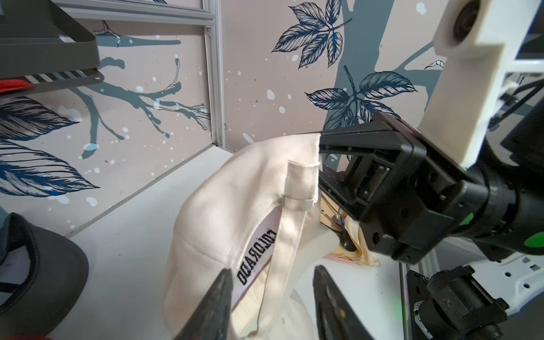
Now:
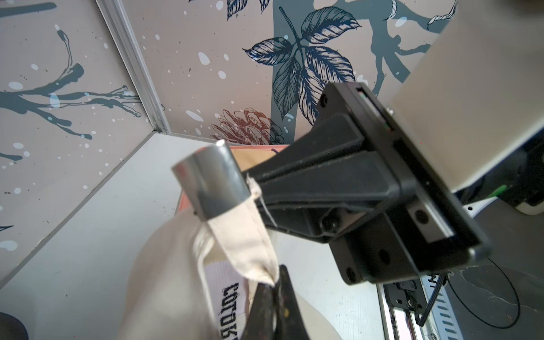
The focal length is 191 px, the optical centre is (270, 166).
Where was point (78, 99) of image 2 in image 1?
[170, 106]
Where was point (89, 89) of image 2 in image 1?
[180, 101]
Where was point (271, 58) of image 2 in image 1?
[328, 103]
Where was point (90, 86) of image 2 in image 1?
[181, 99]
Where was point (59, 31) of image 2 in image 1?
[176, 59]
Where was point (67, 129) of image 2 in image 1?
[156, 126]
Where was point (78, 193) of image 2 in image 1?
[146, 177]
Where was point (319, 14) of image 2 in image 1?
[378, 75]
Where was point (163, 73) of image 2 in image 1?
[234, 100]
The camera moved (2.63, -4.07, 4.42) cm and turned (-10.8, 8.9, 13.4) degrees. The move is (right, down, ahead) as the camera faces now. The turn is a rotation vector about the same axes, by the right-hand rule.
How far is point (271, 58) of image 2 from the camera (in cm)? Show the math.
Same point in image 1: (328, 103)
Lens distortion: small, but non-square pixels can throw off triangulation
Estimated depth ≈ 51.2 cm
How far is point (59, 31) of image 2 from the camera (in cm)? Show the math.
Same point in image 1: (176, 59)
Lens distortion: small, but non-square pixels can throw off triangulation
Estimated depth ≈ 43.3 cm
